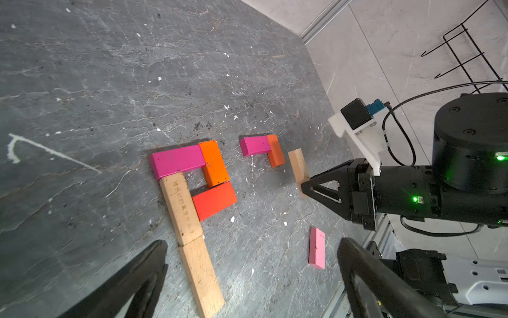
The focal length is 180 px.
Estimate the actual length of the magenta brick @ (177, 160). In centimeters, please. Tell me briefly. Roughly 6.0 centimetres at its longest.
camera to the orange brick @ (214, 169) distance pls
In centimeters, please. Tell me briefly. Looks like 24.2 centimetres.
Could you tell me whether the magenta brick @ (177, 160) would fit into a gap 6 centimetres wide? Yes
